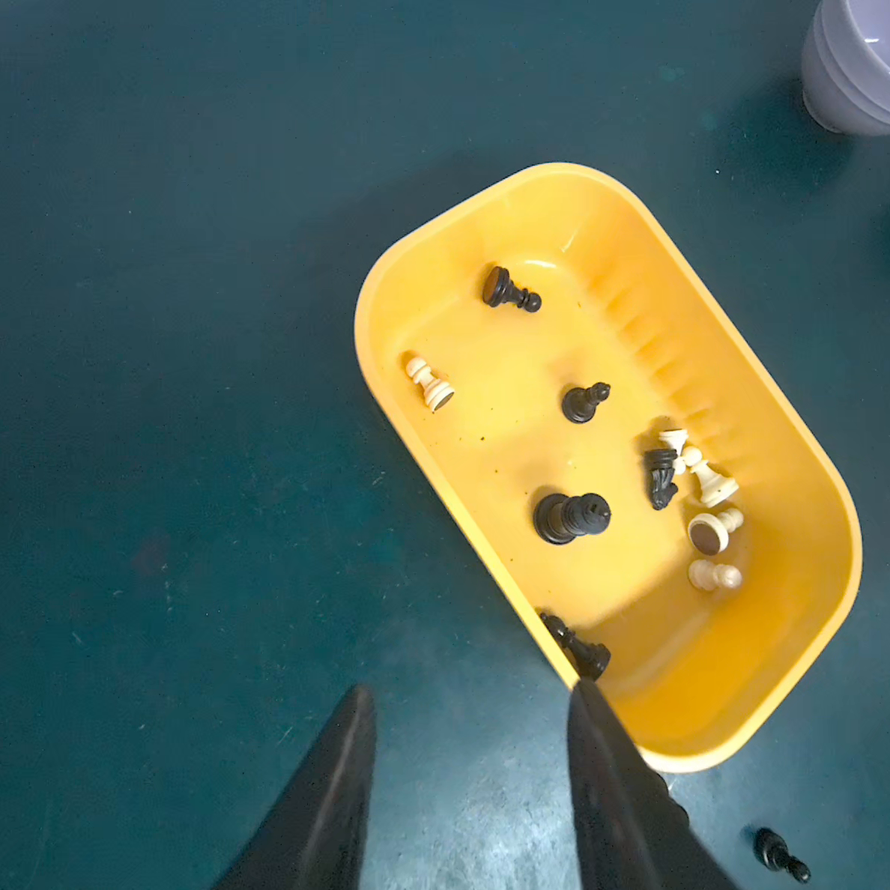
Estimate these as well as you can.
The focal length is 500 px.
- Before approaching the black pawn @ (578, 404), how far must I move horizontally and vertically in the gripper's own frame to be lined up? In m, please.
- Right: 0.059 m, down: 0.021 m.
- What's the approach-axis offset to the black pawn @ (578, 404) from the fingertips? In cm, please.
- Roughly 19.1 cm.
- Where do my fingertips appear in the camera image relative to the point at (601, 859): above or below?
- Above.
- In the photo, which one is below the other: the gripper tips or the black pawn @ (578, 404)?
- The gripper tips.
